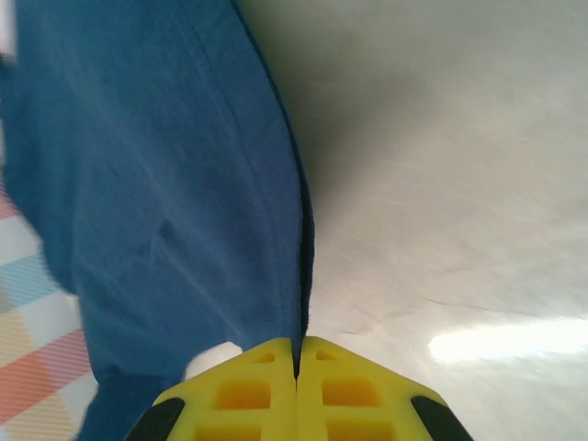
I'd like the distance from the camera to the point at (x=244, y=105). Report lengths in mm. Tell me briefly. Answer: The depth is 199 millimeters.
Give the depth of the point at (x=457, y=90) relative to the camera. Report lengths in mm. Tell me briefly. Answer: The depth is 138 millimeters.
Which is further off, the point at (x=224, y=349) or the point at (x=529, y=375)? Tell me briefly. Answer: The point at (x=224, y=349) is more distant.
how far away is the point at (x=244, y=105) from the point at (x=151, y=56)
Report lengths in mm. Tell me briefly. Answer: approx 80 millimeters
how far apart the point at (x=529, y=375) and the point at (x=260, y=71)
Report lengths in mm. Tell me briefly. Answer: About 193 millimeters, straight-line.
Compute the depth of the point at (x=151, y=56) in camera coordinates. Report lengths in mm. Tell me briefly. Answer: Around 227 millimeters.
